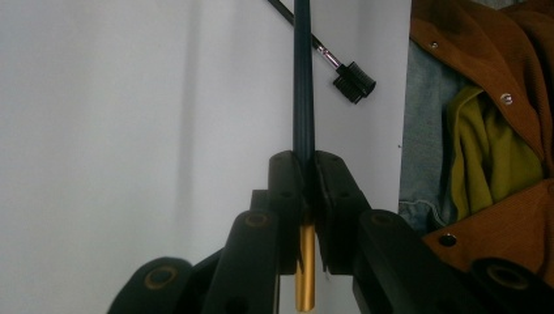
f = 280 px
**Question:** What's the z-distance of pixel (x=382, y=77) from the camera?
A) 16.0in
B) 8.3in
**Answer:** B) 8.3in

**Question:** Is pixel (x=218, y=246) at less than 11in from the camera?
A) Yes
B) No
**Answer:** A) Yes

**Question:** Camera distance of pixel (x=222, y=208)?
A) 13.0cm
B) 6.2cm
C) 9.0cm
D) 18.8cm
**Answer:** D) 18.8cm

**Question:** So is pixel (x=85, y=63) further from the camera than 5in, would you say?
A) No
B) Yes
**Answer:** B) Yes

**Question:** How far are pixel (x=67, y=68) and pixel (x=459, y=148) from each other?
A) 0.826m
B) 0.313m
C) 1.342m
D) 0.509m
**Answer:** B) 0.313m

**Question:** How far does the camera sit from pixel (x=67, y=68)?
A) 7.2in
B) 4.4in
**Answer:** A) 7.2in

